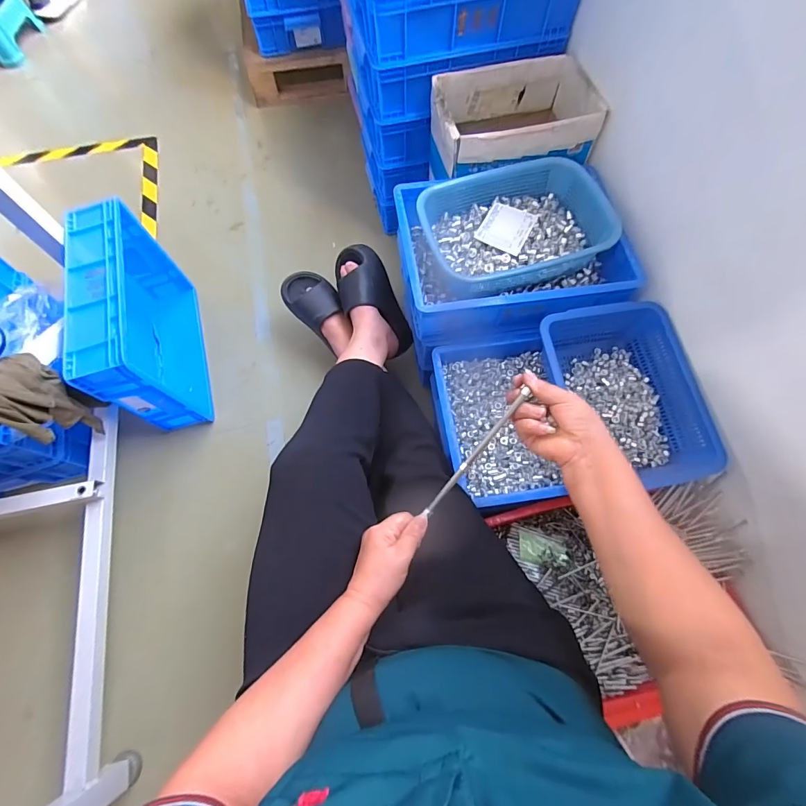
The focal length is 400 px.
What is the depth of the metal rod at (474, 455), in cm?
47.3
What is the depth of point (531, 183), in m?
0.72
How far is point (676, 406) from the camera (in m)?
0.65
